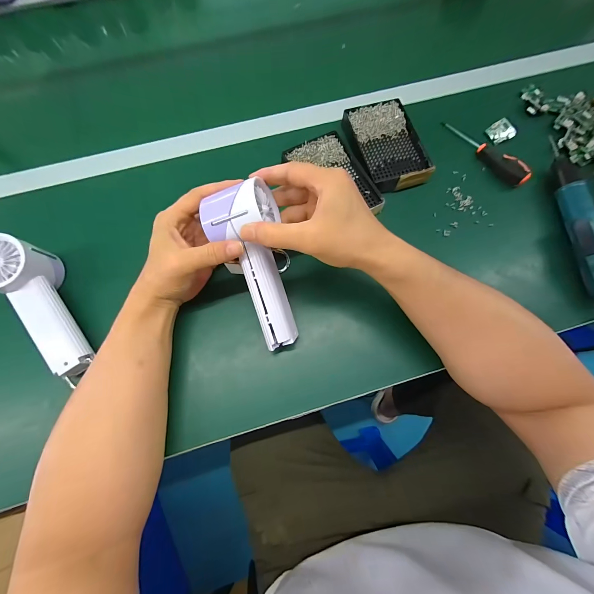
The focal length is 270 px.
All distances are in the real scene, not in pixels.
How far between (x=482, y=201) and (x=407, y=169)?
11.9 centimetres

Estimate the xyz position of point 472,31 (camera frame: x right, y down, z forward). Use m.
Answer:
(0.722, -1.092, 1.114)

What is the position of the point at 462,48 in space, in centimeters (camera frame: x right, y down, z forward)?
(71.9, -108.2, 117.6)

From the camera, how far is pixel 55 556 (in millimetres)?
205

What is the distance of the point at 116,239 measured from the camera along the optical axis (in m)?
0.44

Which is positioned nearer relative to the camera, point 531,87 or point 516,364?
point 516,364

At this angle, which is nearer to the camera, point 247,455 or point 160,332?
point 160,332

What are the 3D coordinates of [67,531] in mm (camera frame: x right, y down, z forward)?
(-180, 184, 212)

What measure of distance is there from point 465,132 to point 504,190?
109mm

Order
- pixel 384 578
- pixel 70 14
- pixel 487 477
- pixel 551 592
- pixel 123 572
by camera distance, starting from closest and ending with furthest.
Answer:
pixel 551 592, pixel 123 572, pixel 384 578, pixel 487 477, pixel 70 14

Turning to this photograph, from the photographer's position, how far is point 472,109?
0.43 meters

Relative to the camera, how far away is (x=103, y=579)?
0.22 metres

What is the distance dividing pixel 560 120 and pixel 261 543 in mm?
798

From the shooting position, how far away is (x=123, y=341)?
0.866 ft

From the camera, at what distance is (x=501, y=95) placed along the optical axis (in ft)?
1.45

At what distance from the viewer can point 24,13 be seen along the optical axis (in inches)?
21.66

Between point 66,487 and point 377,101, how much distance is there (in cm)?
58.0

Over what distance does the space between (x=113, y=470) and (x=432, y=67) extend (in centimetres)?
183.5

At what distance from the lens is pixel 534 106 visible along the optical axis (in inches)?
16.84

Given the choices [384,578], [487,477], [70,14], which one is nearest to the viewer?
[384,578]

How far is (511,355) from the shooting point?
0.24 m

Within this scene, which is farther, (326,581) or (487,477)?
(487,477)

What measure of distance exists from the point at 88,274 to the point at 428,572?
556mm
